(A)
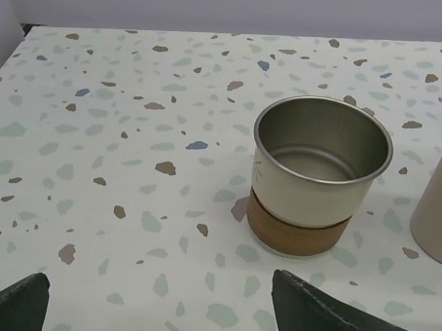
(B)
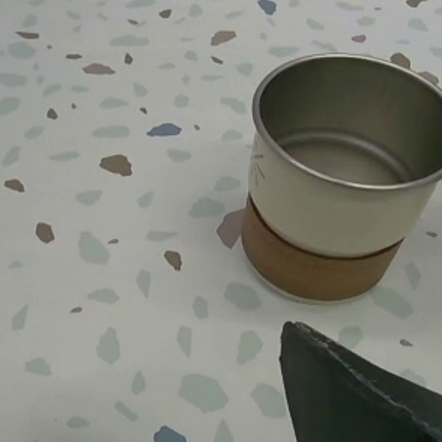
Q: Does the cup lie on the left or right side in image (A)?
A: right
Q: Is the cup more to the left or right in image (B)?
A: right
